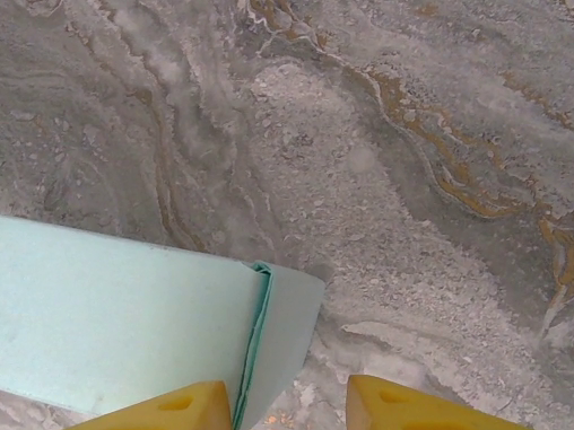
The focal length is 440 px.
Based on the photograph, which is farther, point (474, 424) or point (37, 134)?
point (37, 134)

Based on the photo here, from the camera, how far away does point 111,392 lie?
0.096m

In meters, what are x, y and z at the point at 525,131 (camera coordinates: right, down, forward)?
(0.101, -0.035, 0.187)

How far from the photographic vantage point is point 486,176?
0.616 ft

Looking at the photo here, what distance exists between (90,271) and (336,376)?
0.122m

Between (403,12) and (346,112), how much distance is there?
53 millimetres

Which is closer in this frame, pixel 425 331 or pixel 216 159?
pixel 425 331

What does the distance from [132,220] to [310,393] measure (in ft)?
0.383

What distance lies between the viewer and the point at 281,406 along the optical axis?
18.9 cm

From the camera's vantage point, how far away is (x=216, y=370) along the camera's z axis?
92mm

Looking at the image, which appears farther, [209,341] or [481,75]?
[481,75]

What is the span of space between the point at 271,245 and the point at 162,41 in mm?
120

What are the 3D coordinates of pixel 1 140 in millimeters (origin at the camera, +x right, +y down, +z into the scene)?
(-154, -40, 236)

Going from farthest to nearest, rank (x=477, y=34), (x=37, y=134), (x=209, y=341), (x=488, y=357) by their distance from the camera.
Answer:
1. (x=37, y=134)
2. (x=477, y=34)
3. (x=488, y=357)
4. (x=209, y=341)

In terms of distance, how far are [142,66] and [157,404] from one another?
192 mm

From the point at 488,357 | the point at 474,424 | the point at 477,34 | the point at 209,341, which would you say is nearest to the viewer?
the point at 474,424

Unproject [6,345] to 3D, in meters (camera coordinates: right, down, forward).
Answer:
(-0.067, 0.031, 0.103)

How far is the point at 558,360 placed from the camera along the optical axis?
17.2 cm

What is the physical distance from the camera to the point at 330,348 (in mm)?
189

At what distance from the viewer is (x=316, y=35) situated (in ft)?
0.694

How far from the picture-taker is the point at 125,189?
21.8cm

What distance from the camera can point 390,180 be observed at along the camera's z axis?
0.195m

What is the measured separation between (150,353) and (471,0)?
19.9 cm
